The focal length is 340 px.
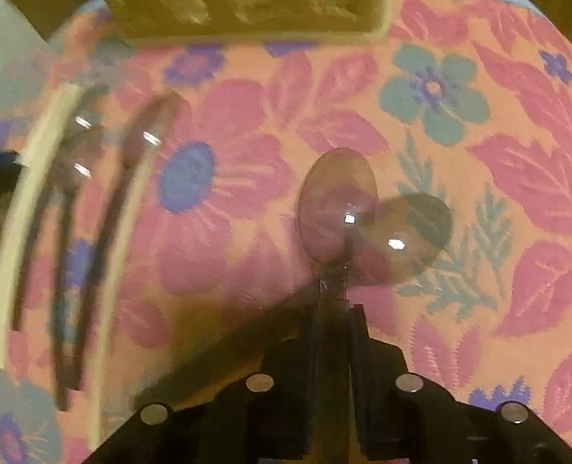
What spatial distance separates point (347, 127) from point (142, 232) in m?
0.112

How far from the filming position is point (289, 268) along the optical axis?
14.2 cm

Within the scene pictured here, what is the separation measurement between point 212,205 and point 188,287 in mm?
39

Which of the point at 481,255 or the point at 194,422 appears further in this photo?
the point at 481,255

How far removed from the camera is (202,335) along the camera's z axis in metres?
0.140

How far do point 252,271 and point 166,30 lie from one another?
16.7cm

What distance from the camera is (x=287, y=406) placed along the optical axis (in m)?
0.071

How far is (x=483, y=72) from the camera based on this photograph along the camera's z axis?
15.4cm

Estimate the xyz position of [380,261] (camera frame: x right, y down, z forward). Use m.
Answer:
(0.039, 0.012, 0.136)

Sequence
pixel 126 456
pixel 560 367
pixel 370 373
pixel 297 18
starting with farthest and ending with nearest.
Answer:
pixel 297 18, pixel 560 367, pixel 370 373, pixel 126 456

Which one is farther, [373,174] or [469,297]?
[373,174]

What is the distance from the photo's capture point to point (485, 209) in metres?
0.134

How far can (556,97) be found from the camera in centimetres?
14.3

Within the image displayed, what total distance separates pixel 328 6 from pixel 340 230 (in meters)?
0.121

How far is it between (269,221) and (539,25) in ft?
0.766

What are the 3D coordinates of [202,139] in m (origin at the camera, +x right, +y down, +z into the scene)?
(-0.044, -0.047, 0.168)

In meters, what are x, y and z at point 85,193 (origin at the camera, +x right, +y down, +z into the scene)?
(-0.118, -0.022, 0.173)

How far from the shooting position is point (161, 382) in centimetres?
13.7

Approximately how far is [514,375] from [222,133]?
17.8 centimetres

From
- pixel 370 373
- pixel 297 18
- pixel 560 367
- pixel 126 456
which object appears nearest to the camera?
pixel 126 456

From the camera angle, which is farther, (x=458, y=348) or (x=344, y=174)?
(x=344, y=174)

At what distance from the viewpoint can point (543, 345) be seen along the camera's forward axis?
112mm

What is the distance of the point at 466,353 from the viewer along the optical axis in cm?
11.9
